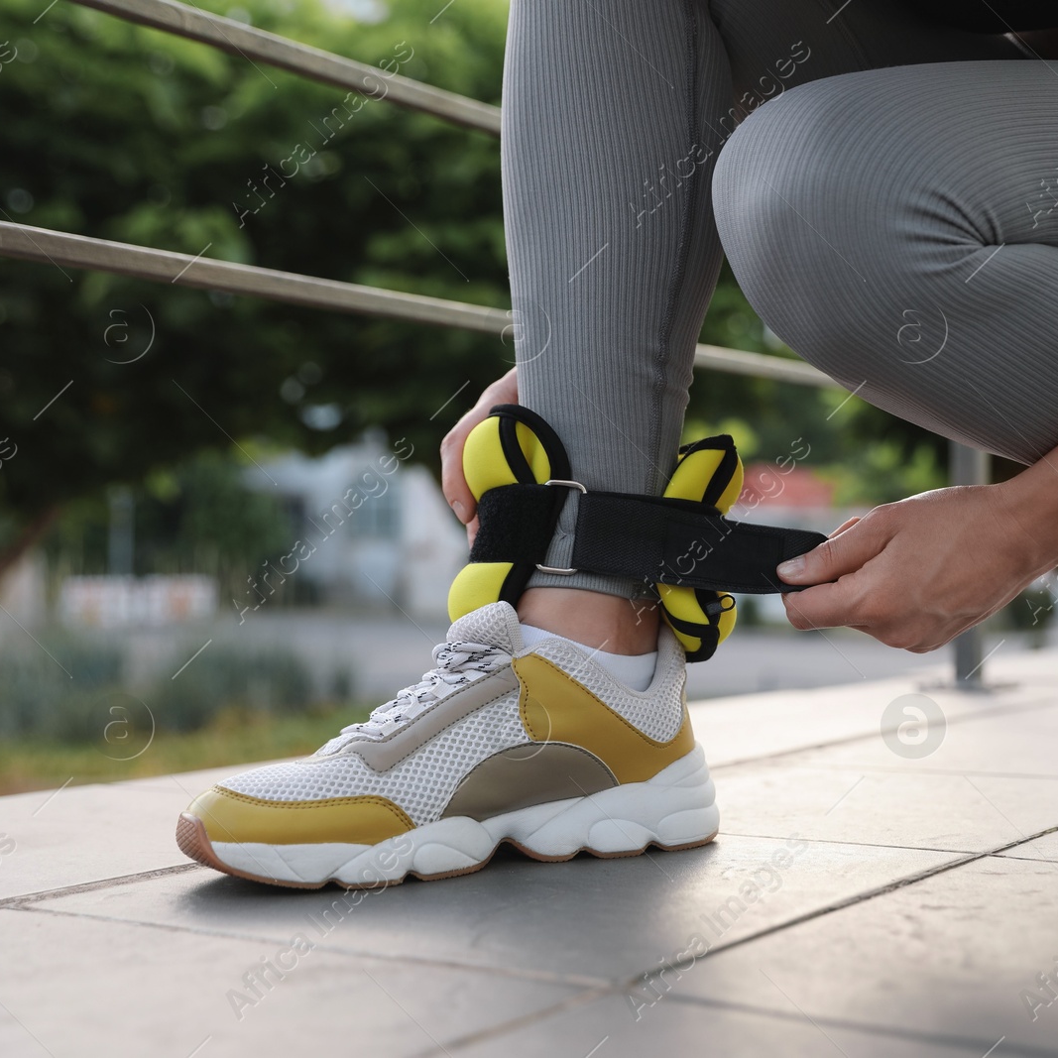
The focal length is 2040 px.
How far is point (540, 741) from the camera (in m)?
1.046
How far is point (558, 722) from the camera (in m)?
1.050
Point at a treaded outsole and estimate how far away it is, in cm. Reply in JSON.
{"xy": [210, 860], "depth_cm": 96.4}
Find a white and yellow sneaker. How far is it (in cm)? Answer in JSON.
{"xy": [472, 769], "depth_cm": 102.7}
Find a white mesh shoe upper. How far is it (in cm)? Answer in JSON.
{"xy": [467, 733], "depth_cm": 103.2}
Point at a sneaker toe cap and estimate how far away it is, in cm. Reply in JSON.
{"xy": [297, 819], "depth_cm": 97.9}
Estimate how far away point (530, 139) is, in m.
1.107
